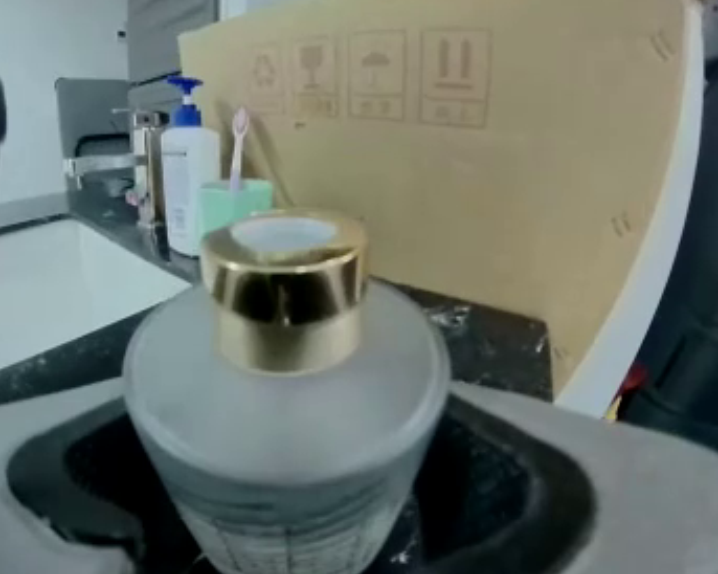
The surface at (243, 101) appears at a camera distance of 284 mm.
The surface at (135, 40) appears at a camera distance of 648 mm.
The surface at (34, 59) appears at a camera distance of 1004 mm.
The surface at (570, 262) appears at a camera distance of 237 mm.
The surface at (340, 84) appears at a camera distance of 231 mm.
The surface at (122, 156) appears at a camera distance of 330 mm.
